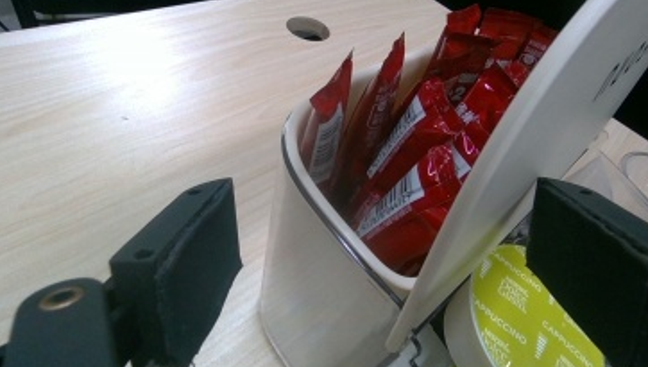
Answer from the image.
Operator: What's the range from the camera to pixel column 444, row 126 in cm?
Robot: around 11.7 cm
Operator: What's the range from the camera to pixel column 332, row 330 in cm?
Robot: around 13.6 cm
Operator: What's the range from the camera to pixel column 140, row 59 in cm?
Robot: around 33.4 cm
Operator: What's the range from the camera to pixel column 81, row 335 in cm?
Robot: around 5.5 cm
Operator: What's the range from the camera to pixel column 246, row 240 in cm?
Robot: around 24.9 cm
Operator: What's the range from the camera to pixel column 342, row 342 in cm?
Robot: around 13.3 cm
